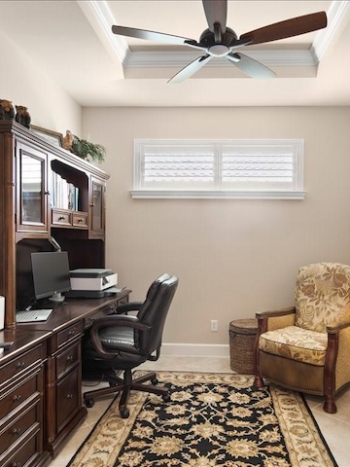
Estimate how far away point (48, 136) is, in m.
2.95
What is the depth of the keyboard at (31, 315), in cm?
234.0
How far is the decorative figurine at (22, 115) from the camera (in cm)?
232.2
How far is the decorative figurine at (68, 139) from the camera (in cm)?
307.4
